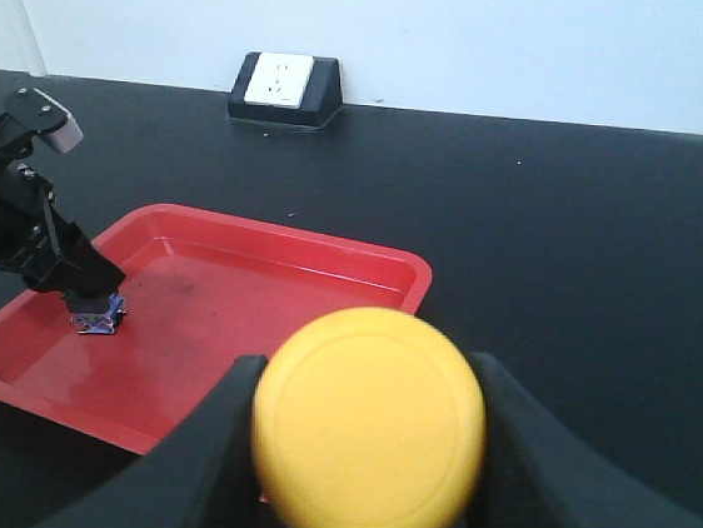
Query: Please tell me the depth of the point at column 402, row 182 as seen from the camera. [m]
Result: about 0.73 meters
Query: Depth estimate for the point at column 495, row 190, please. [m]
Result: about 0.70 meters
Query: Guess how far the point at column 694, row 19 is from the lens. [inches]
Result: about 28 inches
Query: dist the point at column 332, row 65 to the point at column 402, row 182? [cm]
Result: about 26 centimeters
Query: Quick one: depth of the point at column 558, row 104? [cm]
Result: about 82 centimeters
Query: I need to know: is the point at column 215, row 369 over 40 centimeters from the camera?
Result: yes
